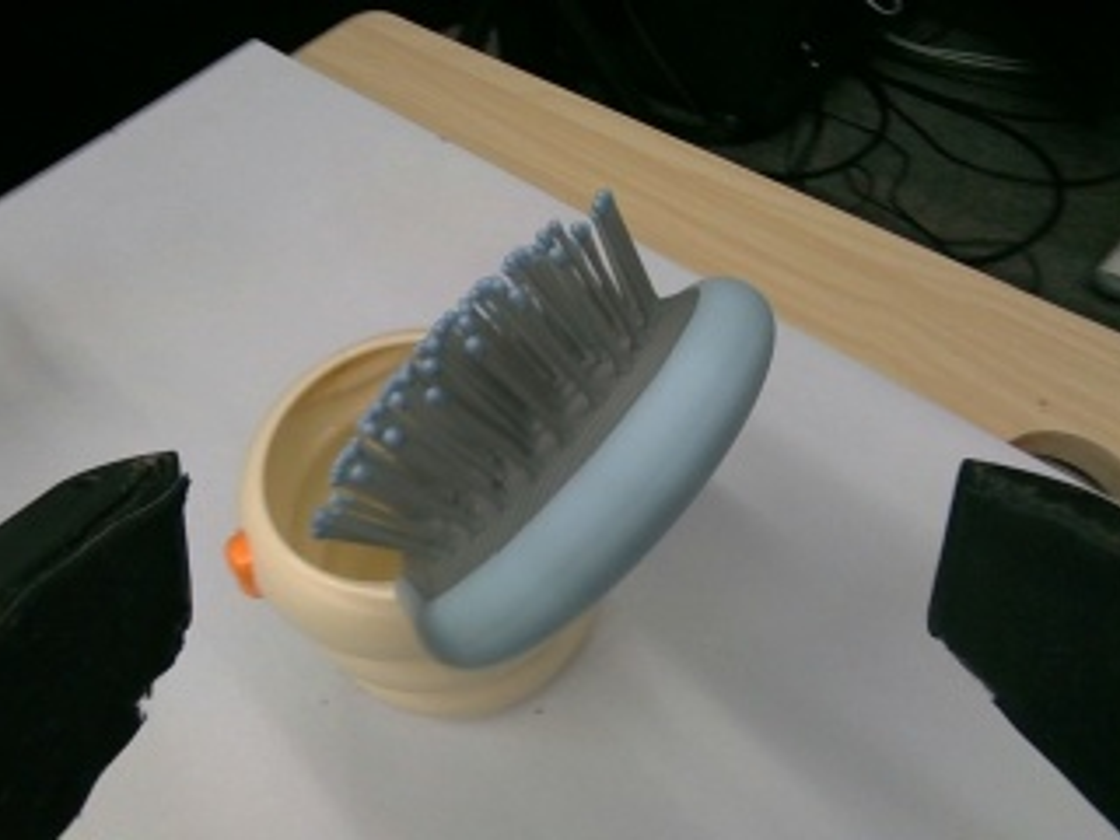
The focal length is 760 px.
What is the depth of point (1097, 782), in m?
0.07
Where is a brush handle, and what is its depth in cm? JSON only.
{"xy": [628, 491], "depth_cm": 8.4}
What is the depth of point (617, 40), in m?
1.39
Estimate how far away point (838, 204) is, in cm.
132.0
